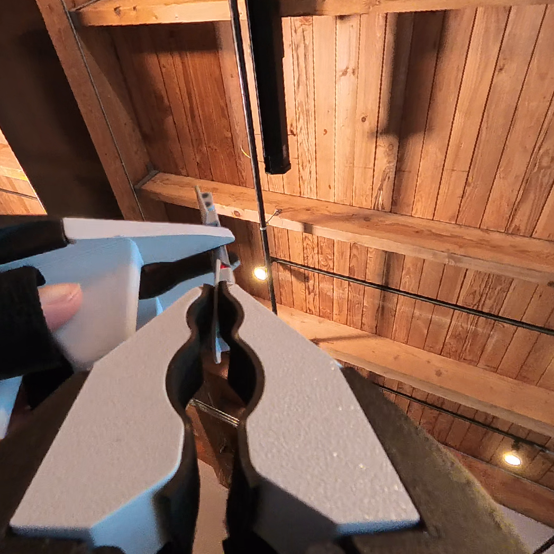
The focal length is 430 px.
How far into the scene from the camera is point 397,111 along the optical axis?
8.401 ft

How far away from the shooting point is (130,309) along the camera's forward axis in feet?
0.454

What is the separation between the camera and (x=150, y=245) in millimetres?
158

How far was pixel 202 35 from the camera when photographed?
278.7cm

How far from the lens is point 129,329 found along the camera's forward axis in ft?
0.438

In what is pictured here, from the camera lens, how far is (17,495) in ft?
0.196

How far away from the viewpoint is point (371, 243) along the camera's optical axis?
9.216ft

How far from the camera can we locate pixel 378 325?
3.673 m

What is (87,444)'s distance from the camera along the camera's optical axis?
0.070 metres

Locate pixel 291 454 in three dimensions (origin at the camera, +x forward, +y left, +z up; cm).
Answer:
(7.3, -0.2, -3.2)
